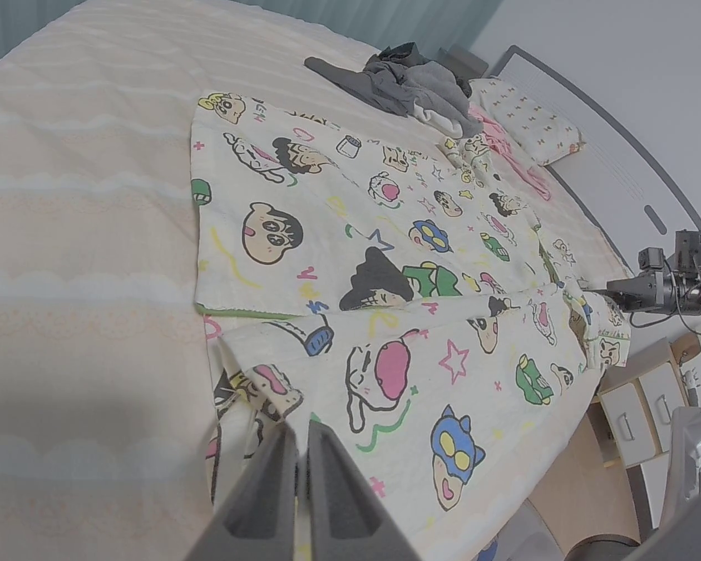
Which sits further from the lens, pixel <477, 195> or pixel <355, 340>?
pixel <477, 195>

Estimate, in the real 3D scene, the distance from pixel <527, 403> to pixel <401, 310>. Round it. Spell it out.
five inches

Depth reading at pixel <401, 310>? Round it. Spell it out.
six inches

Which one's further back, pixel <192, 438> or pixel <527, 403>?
pixel <527, 403>

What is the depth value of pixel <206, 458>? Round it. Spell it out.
four inches

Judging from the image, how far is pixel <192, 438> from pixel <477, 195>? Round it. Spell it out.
eighteen inches

